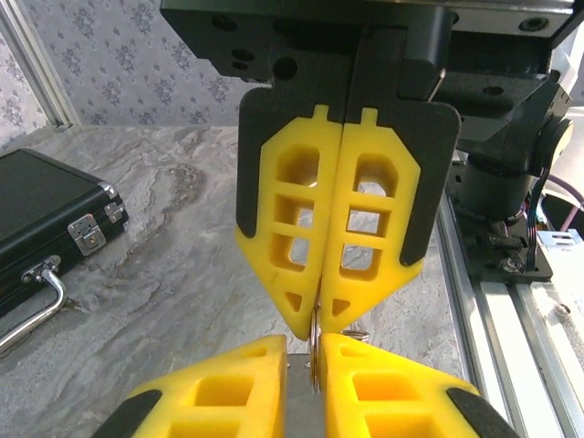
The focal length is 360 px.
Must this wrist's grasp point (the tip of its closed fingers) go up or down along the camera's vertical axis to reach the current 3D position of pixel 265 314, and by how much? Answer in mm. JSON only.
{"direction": "down", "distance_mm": 48}

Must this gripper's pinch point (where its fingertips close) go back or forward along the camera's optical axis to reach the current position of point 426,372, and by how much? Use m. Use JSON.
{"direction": "back", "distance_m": 0.024}

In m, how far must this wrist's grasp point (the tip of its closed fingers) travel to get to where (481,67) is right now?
0.092

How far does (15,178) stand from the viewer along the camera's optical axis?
0.405 metres

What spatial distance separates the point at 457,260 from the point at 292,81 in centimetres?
31.1

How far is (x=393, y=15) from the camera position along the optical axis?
0.078 metres

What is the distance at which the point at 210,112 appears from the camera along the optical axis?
0.718 metres

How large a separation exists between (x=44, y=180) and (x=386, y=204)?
1.432ft

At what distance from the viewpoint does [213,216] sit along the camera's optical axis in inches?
16.76

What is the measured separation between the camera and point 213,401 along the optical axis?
0.243ft

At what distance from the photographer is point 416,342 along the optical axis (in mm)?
280

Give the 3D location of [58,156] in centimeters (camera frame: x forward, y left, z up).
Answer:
(58.4, 39.2, 10.4)

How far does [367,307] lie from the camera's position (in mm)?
97

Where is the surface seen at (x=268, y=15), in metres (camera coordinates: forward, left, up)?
(0.082, 0.006, 0.047)

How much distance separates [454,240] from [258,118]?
1.078 feet

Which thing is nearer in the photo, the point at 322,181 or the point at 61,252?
the point at 322,181

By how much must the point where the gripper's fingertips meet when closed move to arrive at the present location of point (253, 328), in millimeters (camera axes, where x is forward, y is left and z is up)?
(209, 38, -57)

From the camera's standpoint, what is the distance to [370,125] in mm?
83

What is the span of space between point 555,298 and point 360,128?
12.30 inches

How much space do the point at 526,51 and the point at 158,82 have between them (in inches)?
28.51

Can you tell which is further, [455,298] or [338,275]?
[455,298]

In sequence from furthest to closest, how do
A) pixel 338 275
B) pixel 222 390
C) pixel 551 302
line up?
pixel 551 302
pixel 338 275
pixel 222 390

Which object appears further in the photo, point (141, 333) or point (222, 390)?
point (141, 333)

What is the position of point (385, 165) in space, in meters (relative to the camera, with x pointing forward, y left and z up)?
(0.088, -0.022, 0.013)

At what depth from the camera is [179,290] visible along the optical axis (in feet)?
1.117

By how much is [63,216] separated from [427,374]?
37.6 cm

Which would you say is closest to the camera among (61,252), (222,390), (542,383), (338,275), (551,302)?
(222,390)
